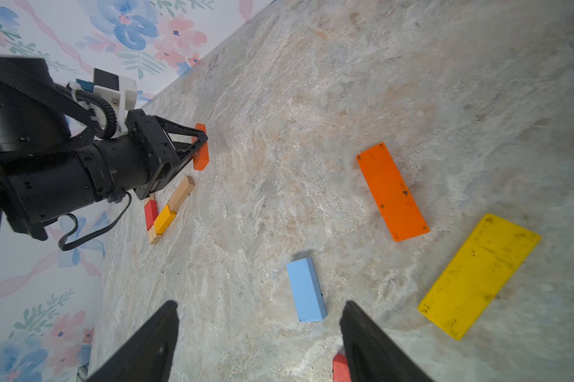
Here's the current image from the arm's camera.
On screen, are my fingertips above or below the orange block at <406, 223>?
In the photo, the fingertips are below the orange block at <406, 223>.
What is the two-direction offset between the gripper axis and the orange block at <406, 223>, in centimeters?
In gripper coordinates, pointing the fingers straight at the orange block at <406, 223> calls for a shift of 13.2 cm to the right and 2.6 cm down.
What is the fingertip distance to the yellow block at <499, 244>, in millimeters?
Around 190 mm, I'd say.
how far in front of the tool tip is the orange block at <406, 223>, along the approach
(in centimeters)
Close to 10.2 cm.
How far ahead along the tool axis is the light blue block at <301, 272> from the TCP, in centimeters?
Estimated 11.9 cm.
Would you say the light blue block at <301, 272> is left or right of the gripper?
I'm going with right.
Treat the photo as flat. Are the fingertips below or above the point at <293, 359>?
The fingertips appear above the point at <293, 359> in the photo.
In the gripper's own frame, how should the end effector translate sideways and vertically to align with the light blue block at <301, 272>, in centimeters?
Move 4.5 cm to the right and 10.1 cm down.
